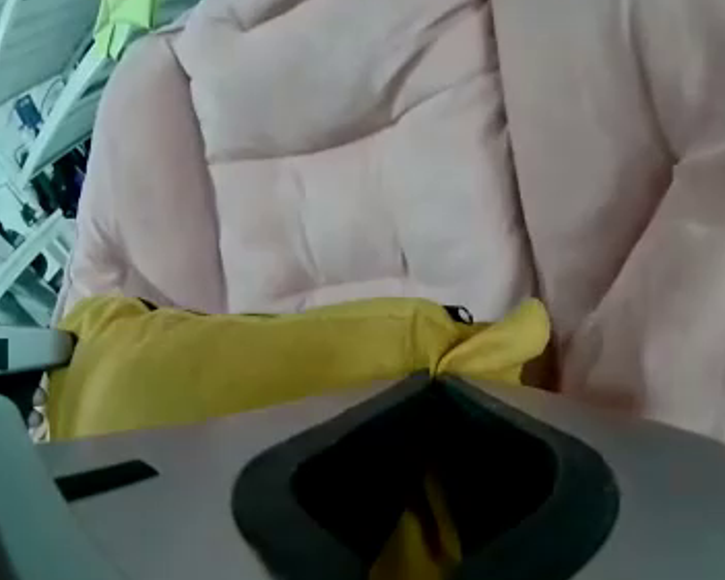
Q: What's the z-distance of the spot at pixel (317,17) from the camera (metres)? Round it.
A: 0.21
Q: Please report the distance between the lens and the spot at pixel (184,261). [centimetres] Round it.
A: 35
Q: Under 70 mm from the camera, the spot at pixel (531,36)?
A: No.
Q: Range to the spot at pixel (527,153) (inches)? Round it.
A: 7
